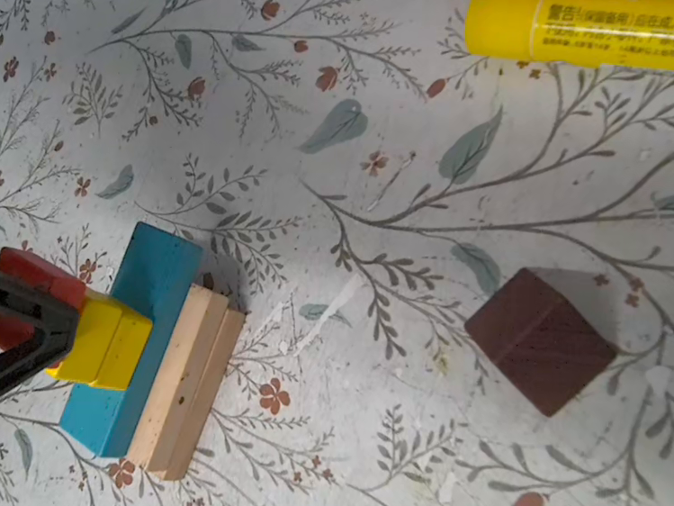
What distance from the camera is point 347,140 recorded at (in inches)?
10.72

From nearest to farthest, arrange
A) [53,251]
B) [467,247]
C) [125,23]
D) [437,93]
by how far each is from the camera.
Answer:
[467,247] → [437,93] → [53,251] → [125,23]

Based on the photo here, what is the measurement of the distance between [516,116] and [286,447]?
0.152 meters

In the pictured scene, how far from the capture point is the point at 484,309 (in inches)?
9.05

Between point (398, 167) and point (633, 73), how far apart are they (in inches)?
3.42

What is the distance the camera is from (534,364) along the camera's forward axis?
0.679 feet

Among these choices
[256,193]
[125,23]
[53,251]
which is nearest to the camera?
[256,193]

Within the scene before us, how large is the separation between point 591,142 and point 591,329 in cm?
6.5

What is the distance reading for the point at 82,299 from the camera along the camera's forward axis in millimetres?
196

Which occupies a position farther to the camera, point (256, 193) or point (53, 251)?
point (53, 251)

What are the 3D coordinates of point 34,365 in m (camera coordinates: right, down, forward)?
(-0.097, 0.033, 0.180)

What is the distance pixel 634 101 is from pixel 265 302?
0.157m

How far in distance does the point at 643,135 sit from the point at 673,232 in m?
0.034

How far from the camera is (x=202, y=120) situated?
1.016ft

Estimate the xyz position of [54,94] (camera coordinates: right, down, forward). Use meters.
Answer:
(-0.183, -0.096, 0.368)

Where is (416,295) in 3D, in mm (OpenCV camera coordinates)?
(28, 16, 242)

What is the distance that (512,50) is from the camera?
235 millimetres

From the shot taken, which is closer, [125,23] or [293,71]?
[293,71]

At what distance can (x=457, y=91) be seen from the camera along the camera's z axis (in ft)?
0.844

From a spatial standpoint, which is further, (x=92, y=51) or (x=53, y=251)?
(x=92, y=51)

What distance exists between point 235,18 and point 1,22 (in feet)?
0.714

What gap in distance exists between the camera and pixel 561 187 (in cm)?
23.2

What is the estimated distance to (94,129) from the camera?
1.126 ft
